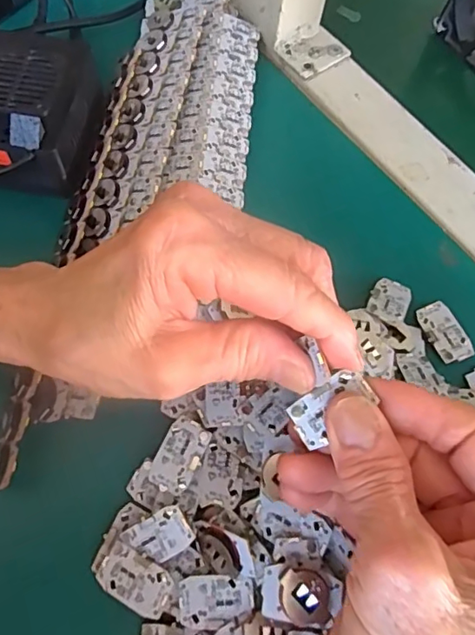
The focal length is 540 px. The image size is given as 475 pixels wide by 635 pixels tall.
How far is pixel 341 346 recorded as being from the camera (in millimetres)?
182

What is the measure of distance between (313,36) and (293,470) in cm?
28.2

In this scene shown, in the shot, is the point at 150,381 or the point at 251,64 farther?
the point at 251,64

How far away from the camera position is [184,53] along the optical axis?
301 millimetres

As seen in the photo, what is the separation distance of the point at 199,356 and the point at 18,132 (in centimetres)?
15.7

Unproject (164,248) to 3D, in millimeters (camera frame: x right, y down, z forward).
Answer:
(-22, -21, 158)

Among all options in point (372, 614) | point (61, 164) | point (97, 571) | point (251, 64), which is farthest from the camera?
point (251, 64)

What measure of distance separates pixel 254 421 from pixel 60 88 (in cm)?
18.5

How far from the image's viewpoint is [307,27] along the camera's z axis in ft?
1.10

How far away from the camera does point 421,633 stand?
0.15 metres

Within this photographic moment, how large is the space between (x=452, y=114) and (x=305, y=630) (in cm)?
34.6

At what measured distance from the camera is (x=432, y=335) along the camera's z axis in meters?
0.27

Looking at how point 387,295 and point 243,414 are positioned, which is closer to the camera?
point 243,414

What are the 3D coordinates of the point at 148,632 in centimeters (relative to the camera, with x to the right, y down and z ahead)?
(-3.6, 12.3, 22.8)

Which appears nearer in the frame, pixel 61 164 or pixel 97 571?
pixel 97 571

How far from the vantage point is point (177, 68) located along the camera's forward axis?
0.30 metres

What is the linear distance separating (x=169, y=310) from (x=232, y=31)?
0.753 feet

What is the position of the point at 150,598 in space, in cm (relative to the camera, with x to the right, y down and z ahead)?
(-3.5, 10.8, 22.4)

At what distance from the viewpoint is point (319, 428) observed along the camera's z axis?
0.20m

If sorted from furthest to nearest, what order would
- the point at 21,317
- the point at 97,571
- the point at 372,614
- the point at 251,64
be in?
the point at 251,64, the point at 97,571, the point at 21,317, the point at 372,614

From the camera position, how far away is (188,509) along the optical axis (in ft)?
0.77

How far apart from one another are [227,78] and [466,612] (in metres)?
0.28

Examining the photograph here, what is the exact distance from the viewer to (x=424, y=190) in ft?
1.01
